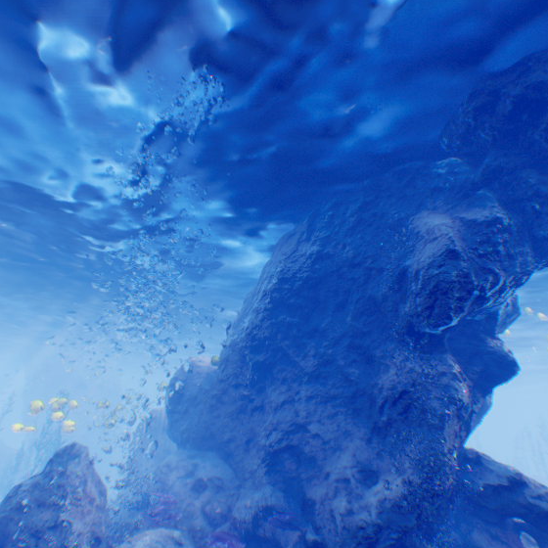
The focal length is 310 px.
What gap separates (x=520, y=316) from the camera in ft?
68.4

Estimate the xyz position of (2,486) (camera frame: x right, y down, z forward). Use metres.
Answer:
(-21.66, 16.97, 24.22)

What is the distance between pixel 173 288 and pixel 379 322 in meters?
12.5

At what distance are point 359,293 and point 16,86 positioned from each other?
33.1ft

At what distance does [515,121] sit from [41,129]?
37.3 feet

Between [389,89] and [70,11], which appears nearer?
[70,11]

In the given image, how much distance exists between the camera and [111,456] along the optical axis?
113 ft

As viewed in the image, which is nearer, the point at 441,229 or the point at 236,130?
the point at 441,229

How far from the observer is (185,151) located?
8704 mm

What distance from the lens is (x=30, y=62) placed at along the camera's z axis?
21.5 ft

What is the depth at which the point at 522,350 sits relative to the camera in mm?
29704

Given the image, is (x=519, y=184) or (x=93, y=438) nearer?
(x=519, y=184)

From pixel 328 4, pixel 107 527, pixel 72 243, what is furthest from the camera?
pixel 72 243

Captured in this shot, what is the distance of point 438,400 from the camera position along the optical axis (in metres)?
7.26

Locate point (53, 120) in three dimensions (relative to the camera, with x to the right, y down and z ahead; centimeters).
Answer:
(-564, -391, 786)

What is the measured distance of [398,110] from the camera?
7490 millimetres

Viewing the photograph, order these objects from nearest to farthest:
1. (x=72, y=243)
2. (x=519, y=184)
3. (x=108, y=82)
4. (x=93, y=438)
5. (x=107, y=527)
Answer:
(x=108, y=82)
(x=519, y=184)
(x=107, y=527)
(x=72, y=243)
(x=93, y=438)

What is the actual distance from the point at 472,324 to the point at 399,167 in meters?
4.80

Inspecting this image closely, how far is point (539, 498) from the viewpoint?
21.0 ft

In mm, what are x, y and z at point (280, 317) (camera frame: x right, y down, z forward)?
(205, 1503, 10782)

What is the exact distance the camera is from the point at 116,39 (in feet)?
20.2

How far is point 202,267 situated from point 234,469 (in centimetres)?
873

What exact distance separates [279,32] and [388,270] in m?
6.08
